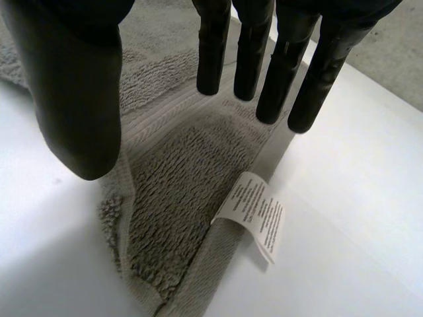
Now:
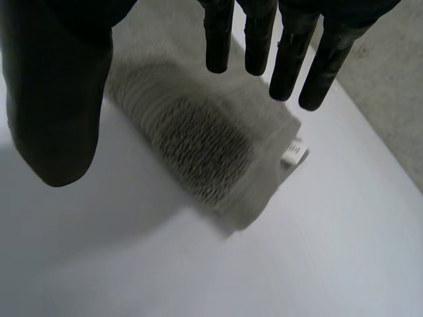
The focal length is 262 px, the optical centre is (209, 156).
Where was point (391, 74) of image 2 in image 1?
[413, 47]
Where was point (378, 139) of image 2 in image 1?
[421, 114]
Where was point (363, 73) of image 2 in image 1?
[382, 55]
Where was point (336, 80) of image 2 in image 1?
[356, 70]
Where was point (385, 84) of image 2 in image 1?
[410, 58]
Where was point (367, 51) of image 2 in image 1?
[379, 33]
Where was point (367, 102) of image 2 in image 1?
[396, 81]
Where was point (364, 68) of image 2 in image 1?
[382, 49]
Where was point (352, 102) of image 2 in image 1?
[380, 85]
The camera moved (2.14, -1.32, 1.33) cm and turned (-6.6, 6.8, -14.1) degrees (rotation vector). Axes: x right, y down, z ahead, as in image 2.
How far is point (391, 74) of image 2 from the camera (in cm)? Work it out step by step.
In image 1: (413, 47)
Lens distortion: small
Without the rotation = (413, 47) rotated by (6.6, -6.8, 14.1) degrees = (397, 70)
Shift in x = 397 − 391 = 6 px, too small to triangulate
Depth ≈ 54.2 cm
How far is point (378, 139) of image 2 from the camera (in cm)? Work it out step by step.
In image 1: (421, 114)
Lens distortion: small
Without the rotation = (421, 114) rotated by (6.6, -6.8, 14.1) degrees = (383, 134)
Shift in x = 383 − 378 = 5 px, too small to triangulate
Depth ≈ 57.0 cm
